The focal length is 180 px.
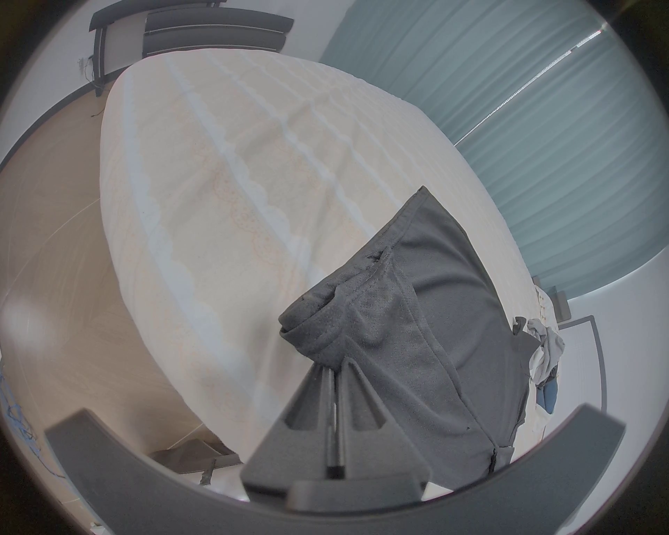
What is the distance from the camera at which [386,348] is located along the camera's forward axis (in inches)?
5.21

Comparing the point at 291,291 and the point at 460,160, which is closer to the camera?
the point at 291,291

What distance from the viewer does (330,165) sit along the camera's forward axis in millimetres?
177

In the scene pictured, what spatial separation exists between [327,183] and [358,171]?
5.9 centimetres

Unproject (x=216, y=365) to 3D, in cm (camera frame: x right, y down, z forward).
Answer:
(-6.3, 5.2, 7.9)

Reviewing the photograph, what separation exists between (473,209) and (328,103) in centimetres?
44.0

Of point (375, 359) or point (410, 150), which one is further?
point (410, 150)

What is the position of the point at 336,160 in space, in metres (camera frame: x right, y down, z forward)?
(0.004, -0.122, 0.187)

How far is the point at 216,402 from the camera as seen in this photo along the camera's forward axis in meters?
0.073

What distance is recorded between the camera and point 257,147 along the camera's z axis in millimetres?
140

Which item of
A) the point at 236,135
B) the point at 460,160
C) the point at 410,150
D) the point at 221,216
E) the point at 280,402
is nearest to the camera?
the point at 280,402

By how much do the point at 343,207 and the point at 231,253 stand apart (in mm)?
106

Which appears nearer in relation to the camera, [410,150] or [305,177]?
[305,177]

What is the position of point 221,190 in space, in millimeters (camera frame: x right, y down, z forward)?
(-81, -56, 113)

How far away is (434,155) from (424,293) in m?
0.450

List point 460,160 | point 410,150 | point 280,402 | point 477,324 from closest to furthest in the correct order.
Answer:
point 280,402 < point 477,324 < point 410,150 < point 460,160

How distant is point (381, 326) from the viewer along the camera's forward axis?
133 millimetres

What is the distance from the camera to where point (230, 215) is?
0.111m

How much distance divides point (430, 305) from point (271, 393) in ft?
0.543

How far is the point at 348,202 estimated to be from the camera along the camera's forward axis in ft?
0.559

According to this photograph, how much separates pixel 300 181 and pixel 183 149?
0.348ft

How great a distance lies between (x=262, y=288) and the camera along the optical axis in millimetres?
106

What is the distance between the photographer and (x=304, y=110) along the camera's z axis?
0.197 m
